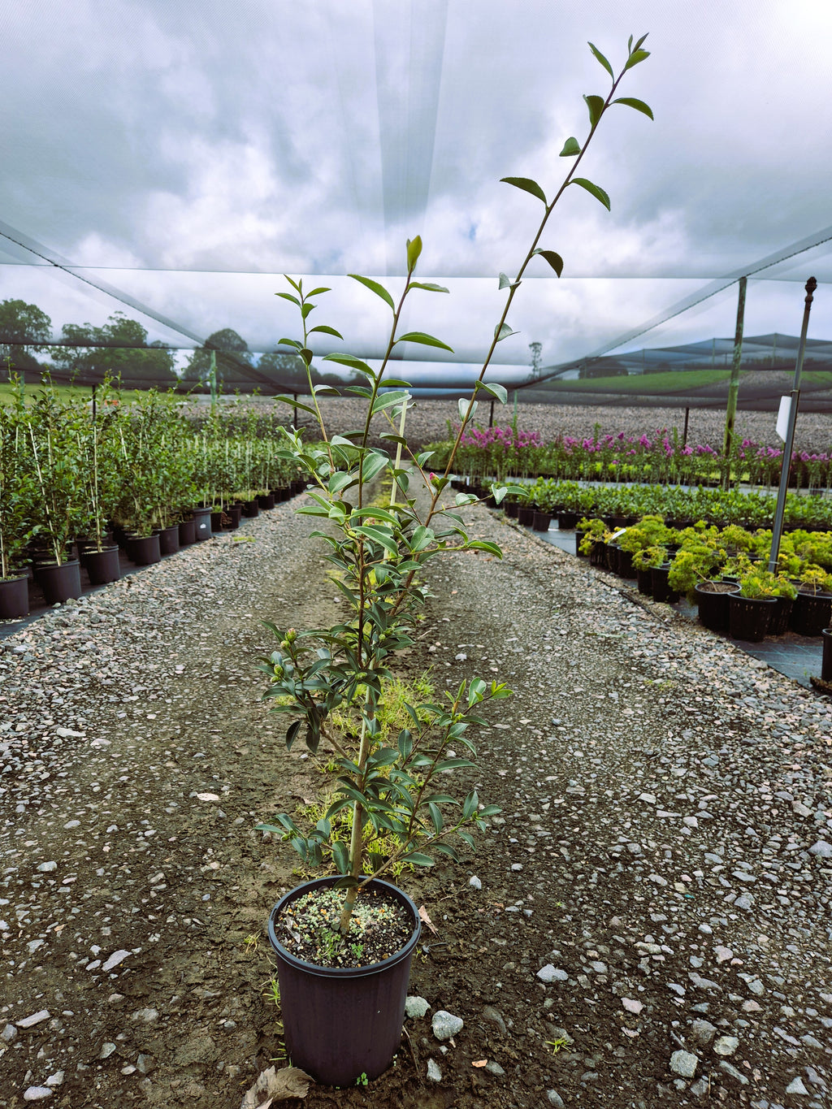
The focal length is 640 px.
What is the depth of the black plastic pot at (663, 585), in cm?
495.3
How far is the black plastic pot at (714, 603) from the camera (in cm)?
423.0
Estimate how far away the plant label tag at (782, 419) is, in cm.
449.6
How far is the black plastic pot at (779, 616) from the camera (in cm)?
417.2
